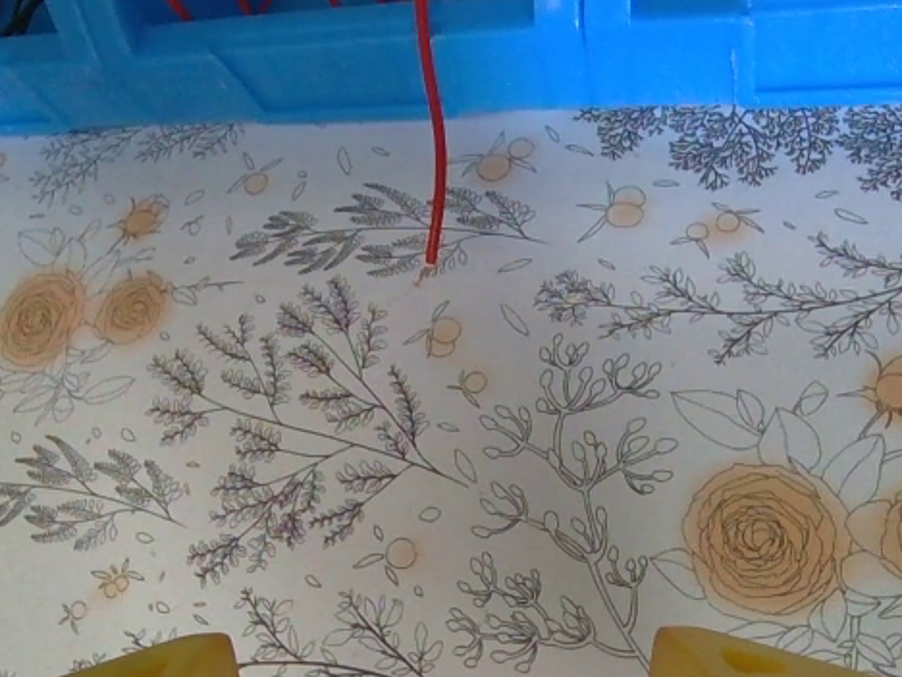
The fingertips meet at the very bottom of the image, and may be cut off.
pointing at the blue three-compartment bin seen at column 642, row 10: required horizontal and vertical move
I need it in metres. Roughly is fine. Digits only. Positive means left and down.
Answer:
(-0.05, -0.08)
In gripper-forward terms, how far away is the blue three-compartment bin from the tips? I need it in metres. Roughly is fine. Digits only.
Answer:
0.14
